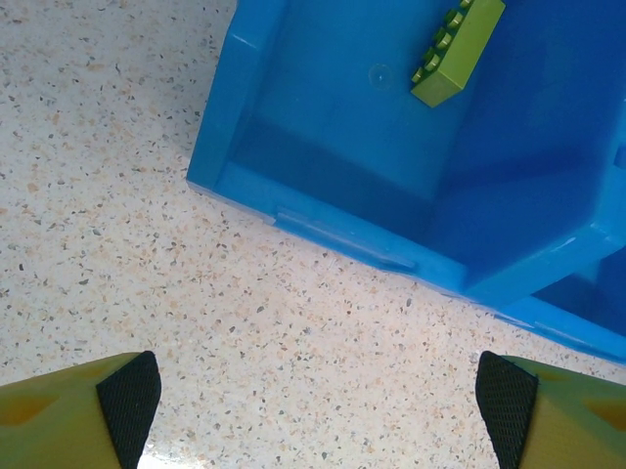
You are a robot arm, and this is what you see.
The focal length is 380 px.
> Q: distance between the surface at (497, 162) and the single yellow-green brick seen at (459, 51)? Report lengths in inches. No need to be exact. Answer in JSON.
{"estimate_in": 3}
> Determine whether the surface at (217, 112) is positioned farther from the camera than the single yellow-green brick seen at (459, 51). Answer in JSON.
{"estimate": false}
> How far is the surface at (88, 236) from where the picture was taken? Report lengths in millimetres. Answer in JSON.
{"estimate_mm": 193}
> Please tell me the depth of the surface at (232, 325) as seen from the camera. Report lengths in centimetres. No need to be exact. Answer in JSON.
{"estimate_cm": 21}
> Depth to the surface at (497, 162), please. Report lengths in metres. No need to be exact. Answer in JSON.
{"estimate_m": 0.20}
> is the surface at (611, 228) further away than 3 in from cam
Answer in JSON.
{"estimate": true}
